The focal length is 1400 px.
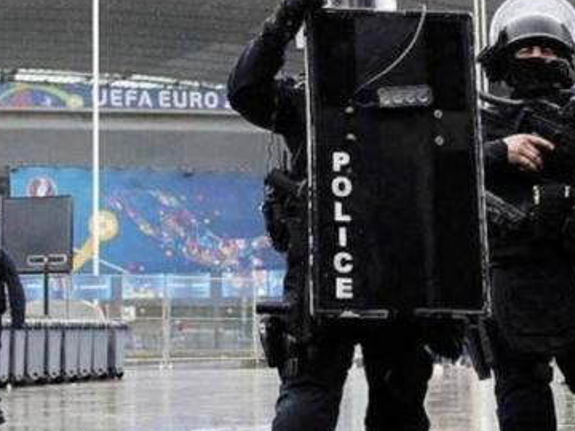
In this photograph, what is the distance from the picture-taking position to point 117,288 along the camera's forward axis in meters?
31.3

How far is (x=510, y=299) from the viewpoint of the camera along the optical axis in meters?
4.27

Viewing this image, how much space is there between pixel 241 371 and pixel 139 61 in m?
22.6

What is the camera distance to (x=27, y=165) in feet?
162

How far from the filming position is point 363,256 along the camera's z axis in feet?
12.3

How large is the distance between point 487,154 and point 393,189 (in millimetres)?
644

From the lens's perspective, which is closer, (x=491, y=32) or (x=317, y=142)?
(x=317, y=142)

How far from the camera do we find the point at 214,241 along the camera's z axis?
47.9 metres

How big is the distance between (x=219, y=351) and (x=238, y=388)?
13.8 metres

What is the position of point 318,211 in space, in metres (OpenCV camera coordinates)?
(0.08, -0.01, 3.71)

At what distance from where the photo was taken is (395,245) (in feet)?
12.3

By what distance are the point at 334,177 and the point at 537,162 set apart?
2.85ft

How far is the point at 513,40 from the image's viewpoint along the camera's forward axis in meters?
4.51

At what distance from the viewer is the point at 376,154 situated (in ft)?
12.2

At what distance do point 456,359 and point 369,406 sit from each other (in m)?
0.29

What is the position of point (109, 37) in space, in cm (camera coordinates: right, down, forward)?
(-564, -565, 4425)

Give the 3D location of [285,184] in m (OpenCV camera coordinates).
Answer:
(-0.01, -0.09, 4.02)

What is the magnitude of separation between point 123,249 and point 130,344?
53.0 ft

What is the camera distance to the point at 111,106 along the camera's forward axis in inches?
1955

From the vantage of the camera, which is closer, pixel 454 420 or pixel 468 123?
pixel 468 123

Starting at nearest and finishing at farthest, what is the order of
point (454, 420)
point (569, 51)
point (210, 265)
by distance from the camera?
point (569, 51), point (454, 420), point (210, 265)

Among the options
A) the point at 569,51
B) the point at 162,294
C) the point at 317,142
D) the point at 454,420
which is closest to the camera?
the point at 317,142

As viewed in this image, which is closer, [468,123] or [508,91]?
[468,123]
